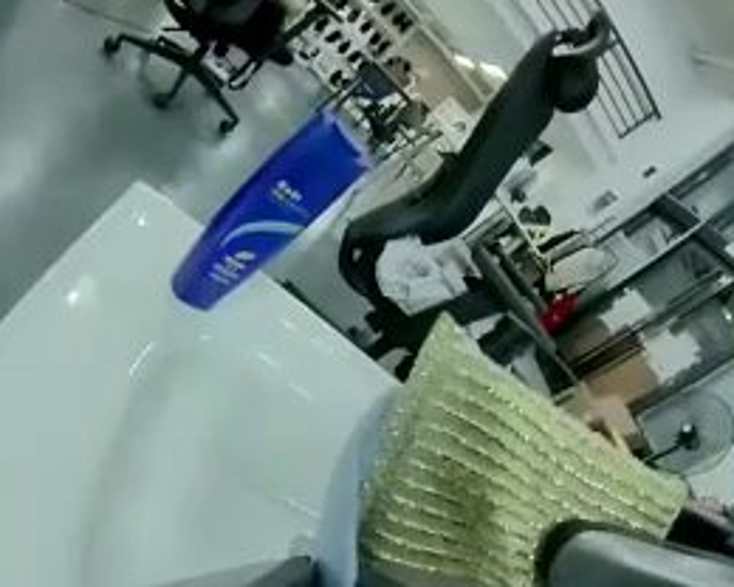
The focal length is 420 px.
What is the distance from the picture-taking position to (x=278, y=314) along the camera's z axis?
1.355 ft

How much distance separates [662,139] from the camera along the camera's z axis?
5.182 m

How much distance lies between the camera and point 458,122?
5.107 metres

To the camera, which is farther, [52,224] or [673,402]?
[673,402]

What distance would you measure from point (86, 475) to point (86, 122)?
1411mm

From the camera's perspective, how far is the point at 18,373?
0.183 metres

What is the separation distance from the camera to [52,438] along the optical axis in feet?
0.594

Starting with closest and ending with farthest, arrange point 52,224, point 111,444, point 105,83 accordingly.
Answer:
point 111,444 → point 52,224 → point 105,83

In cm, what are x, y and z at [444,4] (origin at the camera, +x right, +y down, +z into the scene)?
(97.0, -346.3, 473.2)

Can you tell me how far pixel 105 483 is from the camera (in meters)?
0.194

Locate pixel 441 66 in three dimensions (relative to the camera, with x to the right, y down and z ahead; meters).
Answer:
(0.925, -2.746, 4.971)

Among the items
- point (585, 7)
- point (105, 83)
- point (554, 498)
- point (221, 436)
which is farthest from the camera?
point (585, 7)

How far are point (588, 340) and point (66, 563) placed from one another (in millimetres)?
5271

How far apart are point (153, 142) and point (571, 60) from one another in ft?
4.318

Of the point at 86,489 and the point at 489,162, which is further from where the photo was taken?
the point at 489,162

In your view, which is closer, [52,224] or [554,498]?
[554,498]

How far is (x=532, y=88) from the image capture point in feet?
2.845

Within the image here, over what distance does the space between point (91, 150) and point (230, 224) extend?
119.3 cm

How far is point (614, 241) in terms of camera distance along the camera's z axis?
5.198m

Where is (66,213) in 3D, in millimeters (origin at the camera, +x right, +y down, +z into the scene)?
(-765, -232, 951)

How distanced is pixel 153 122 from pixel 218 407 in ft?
5.052

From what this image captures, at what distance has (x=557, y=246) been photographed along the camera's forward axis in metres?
5.133

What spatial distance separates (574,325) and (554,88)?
14.701 feet
